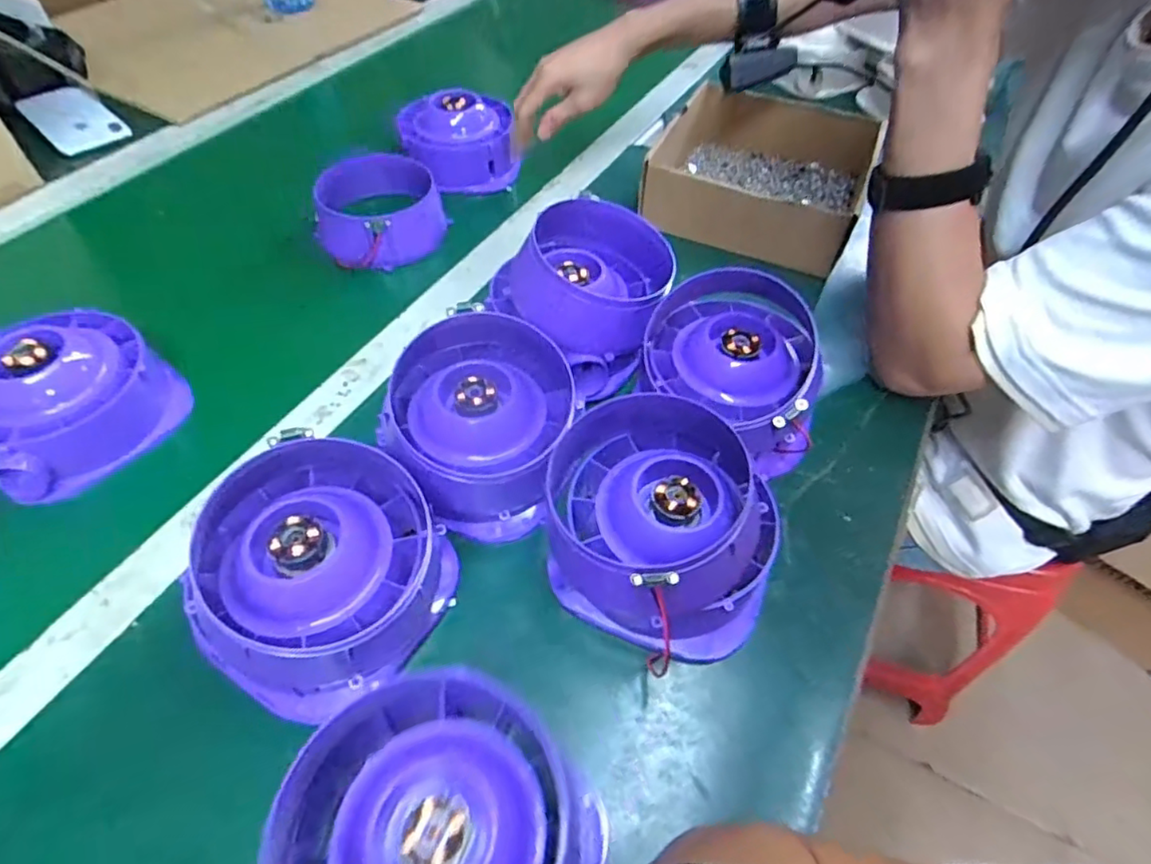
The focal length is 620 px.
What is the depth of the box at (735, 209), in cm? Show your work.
Endpoints: (651, 147), (862, 205)
Real size: about 23.1 cm
Size in the image = sqrt((862 - 651)^2 + (205 - 147)^2) = 219 px
Distance from the camera = focal length * real size / size in the image = 620 * 23.1 / 219 = 65.4 cm
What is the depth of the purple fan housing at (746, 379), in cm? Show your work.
Endpoints: (762, 271), (764, 477)
Real size: about 15.7 cm
Size in the image = sqrt((764 - 762)^2 + (477 - 271)^2) = 206 px
Distance from the camera = focal length * real size / size in the image = 620 * 15.7 / 206 = 47.3 cm
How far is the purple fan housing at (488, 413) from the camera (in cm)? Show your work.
Endpoints: (476, 311), (477, 541)
Real size: about 15.8 cm
Size in the image = sqrt((477 - 476)^2 + (541 - 311)^2) = 230 px
Distance from the camera = focal length * real size / size in the image = 620 * 15.8 / 230 = 42.6 cm
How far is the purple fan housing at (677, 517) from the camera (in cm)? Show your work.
Endpoints: (658, 394), (658, 676)
Real size: about 18.0 cm
Size in the image = 676 - 394 = 282 px
Distance from the camera = focal length * real size / size in the image = 620 * 18.0 / 282 = 39.6 cm
